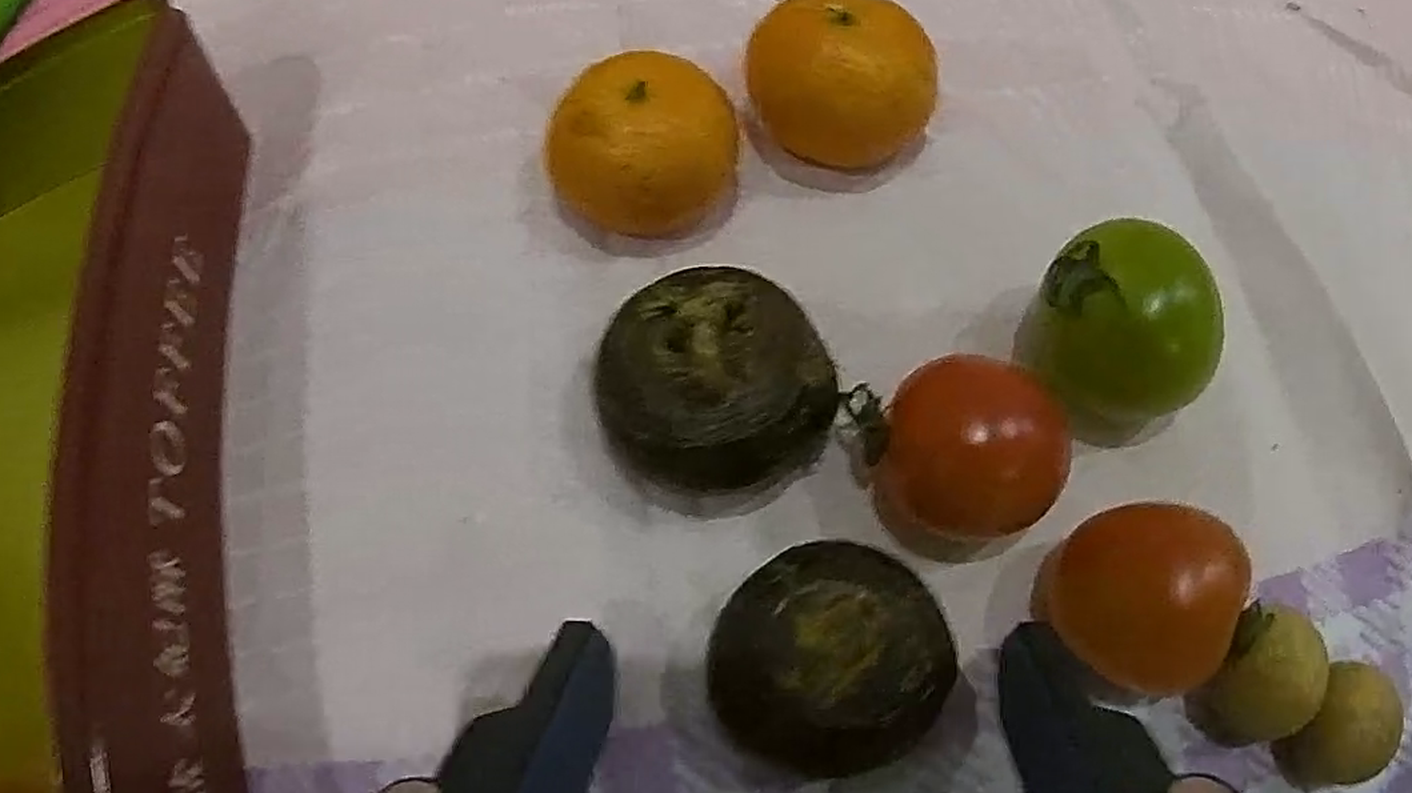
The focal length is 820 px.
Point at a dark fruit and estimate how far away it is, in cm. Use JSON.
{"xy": [832, 649], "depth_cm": 11.4}
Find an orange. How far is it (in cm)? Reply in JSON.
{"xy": [840, 65], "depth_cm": 15.0}
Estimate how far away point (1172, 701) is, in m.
0.14
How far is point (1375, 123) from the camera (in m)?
0.21
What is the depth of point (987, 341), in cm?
16.1
